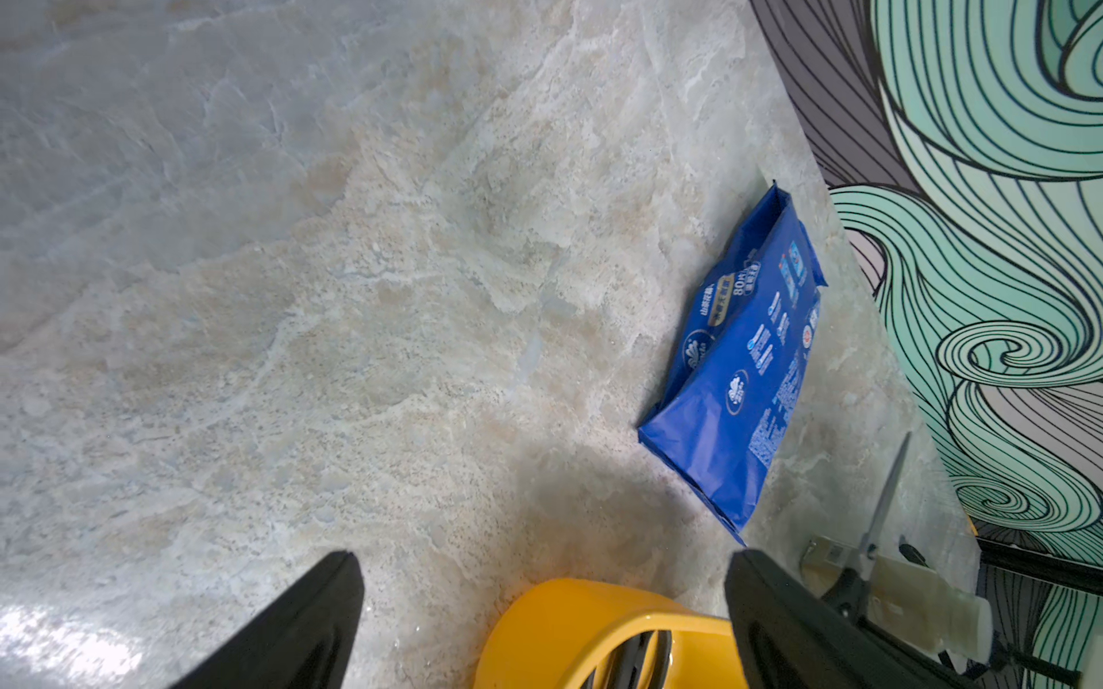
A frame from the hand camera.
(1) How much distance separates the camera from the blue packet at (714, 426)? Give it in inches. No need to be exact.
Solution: Roughly 9 in.
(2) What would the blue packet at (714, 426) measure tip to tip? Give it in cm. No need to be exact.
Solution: Roughly 20 cm.
